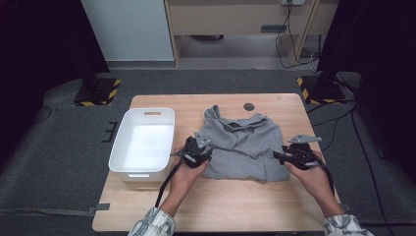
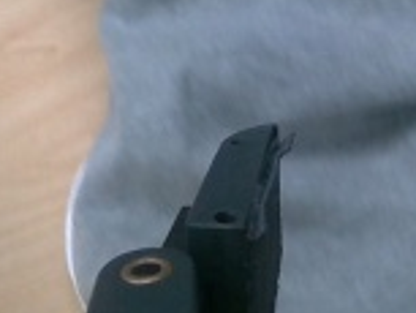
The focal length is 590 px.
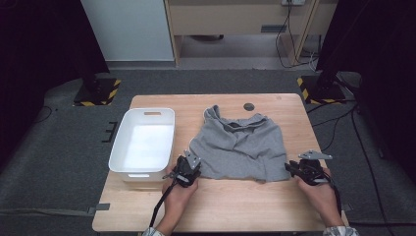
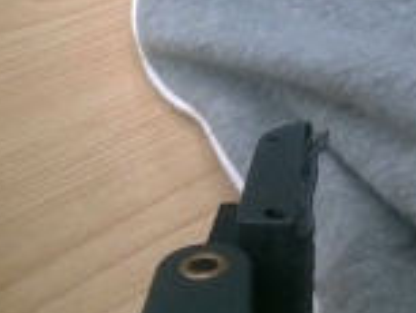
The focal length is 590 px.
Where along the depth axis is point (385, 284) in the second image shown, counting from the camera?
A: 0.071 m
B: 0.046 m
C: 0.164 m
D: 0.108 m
C
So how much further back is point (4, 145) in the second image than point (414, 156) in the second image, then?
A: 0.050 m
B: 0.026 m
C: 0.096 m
A
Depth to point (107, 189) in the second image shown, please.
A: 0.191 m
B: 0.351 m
A
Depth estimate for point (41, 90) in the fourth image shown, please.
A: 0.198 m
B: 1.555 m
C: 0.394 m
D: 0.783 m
A
